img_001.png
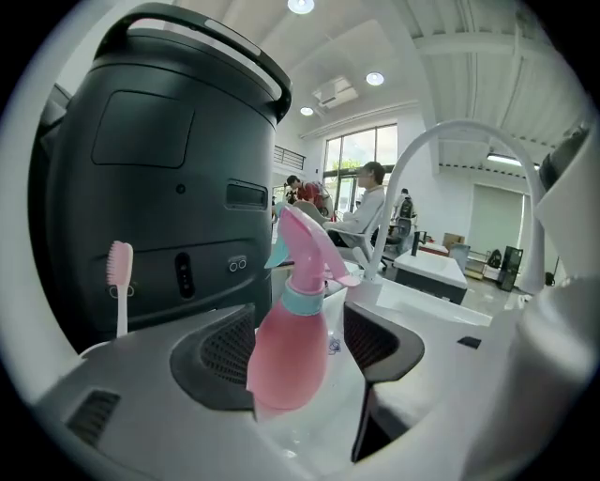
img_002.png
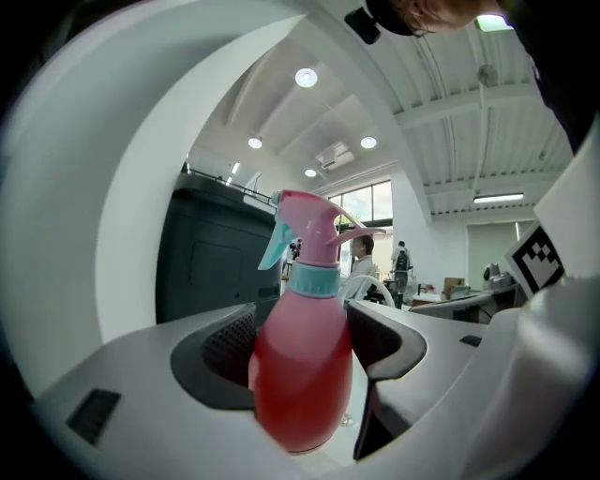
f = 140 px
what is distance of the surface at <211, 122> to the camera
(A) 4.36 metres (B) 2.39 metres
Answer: (A) 4.36 metres
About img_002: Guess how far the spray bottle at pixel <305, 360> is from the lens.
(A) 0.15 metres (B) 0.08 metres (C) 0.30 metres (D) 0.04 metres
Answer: (B) 0.08 metres
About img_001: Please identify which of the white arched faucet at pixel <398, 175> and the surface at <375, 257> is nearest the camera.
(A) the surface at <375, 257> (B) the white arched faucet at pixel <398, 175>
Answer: (B) the white arched faucet at pixel <398, 175>
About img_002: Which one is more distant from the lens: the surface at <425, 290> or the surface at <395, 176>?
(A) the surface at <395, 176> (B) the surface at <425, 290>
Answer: (A) the surface at <395, 176>
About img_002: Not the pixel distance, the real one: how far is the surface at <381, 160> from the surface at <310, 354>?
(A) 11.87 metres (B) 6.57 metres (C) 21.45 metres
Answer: (B) 6.57 metres
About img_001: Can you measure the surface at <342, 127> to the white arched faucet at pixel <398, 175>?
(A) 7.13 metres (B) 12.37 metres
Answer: (A) 7.13 metres
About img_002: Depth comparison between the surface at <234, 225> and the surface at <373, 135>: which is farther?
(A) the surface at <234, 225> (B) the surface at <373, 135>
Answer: (B) the surface at <373, 135>
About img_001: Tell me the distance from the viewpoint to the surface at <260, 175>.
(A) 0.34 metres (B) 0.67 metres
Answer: (A) 0.34 metres
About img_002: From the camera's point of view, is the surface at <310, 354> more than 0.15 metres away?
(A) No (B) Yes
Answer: (A) No
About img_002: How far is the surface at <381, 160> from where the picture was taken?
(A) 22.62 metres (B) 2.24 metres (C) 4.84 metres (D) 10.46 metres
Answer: (C) 4.84 metres
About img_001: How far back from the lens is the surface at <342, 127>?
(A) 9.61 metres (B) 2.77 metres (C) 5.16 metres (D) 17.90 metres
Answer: (C) 5.16 metres
